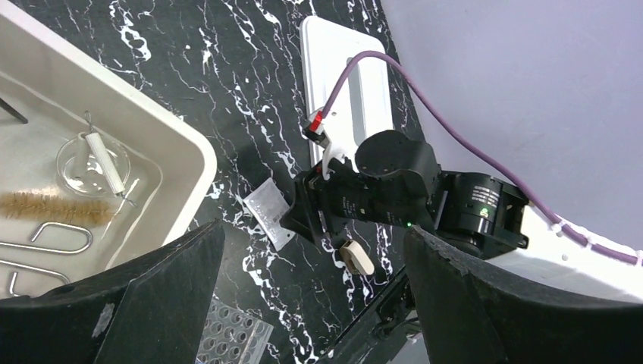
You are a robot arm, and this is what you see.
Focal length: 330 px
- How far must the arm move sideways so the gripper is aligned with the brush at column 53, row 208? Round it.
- Left 26 cm
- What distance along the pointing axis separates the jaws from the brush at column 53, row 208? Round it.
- 11 cm
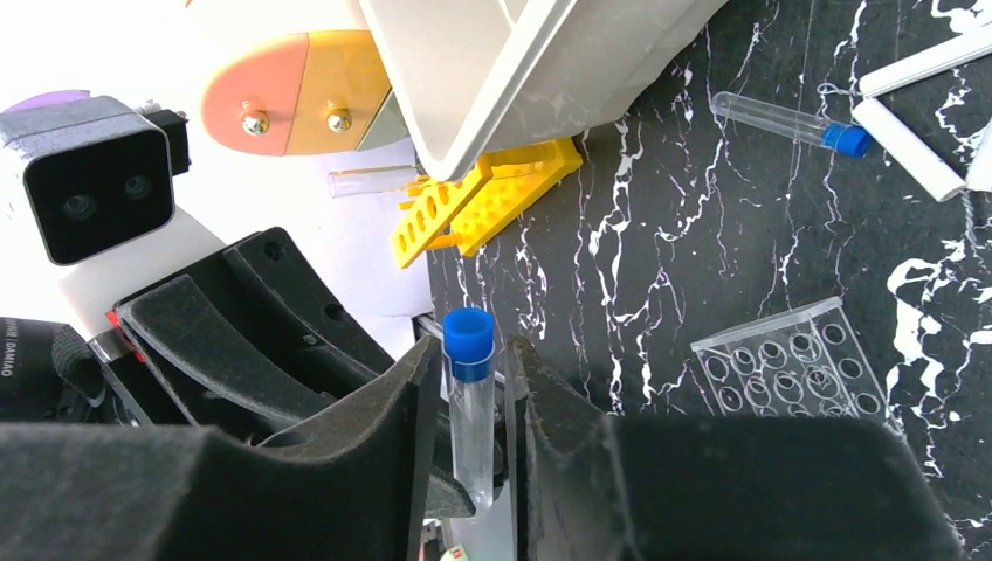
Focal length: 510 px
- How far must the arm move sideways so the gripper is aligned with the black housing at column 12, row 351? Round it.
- Left 17 cm
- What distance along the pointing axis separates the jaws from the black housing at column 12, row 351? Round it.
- 2 cm
